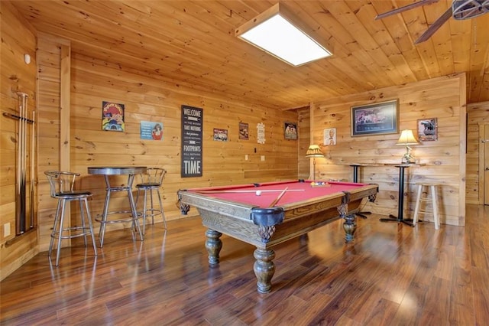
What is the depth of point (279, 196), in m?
1.906
